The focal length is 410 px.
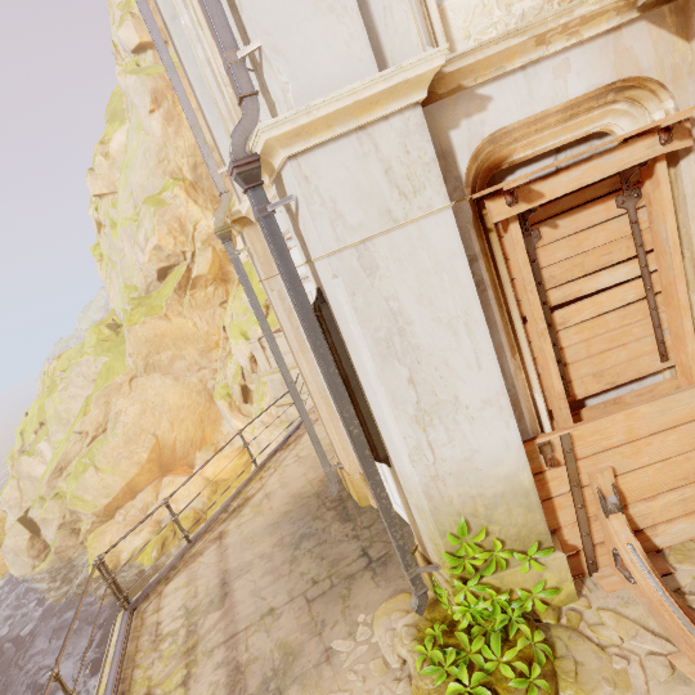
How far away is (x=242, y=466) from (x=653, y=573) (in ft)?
83.4

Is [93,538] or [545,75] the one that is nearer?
[545,75]

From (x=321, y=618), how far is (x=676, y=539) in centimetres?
381

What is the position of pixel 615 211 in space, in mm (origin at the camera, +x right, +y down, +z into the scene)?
(2251, -1136, 3530)

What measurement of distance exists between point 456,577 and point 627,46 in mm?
4502

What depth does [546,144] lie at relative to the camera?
3443mm

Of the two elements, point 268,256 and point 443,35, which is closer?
point 443,35

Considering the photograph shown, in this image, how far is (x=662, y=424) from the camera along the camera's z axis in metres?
3.72

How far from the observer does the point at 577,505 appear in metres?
3.86

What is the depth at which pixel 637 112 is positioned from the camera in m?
3.34

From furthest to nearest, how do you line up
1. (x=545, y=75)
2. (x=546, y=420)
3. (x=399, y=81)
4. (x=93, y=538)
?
(x=93, y=538) → (x=546, y=420) → (x=545, y=75) → (x=399, y=81)

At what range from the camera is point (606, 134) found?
3.54 m

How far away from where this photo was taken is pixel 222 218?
564 centimetres

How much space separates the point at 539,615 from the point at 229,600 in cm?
397

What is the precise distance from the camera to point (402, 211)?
306cm

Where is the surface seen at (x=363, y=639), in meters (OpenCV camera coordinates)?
(0.17, 3.09, 4.28)

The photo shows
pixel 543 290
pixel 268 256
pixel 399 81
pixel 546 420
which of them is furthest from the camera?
pixel 268 256

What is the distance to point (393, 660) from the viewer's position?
12.8 ft

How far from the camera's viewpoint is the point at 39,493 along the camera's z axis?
27893 mm

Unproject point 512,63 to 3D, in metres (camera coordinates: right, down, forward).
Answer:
(1.19, -2.05, 3.05)

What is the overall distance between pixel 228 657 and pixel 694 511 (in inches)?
204

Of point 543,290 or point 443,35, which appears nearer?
point 443,35

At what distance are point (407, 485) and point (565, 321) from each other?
6.76 ft
